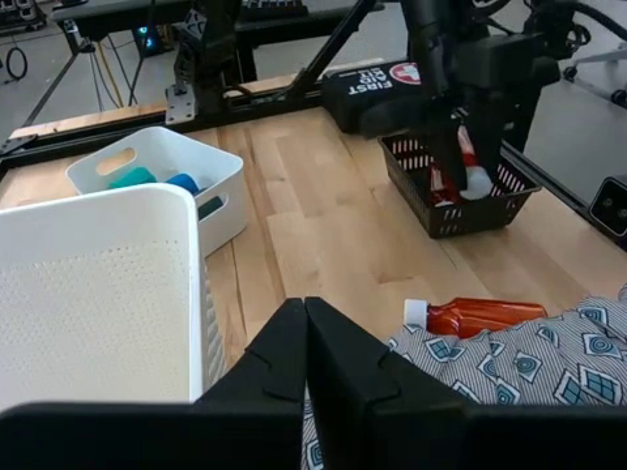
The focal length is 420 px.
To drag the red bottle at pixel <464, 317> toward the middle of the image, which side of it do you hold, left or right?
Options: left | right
left
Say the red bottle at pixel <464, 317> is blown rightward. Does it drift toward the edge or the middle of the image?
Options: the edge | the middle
the edge
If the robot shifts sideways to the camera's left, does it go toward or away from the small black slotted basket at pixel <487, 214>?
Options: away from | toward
away from
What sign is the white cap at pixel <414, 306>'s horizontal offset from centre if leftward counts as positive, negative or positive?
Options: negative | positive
negative
